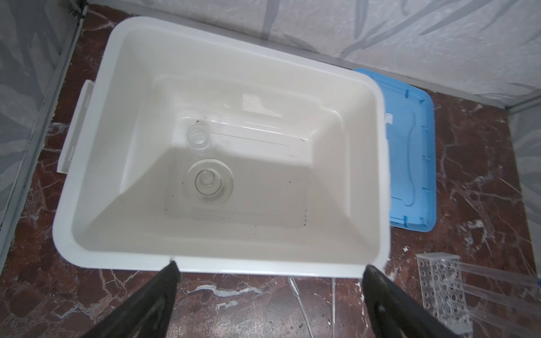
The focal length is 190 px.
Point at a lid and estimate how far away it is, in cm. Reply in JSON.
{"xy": [408, 102], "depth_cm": 49.1}
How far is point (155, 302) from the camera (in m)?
0.08
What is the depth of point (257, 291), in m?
0.34
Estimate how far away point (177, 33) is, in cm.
21.3
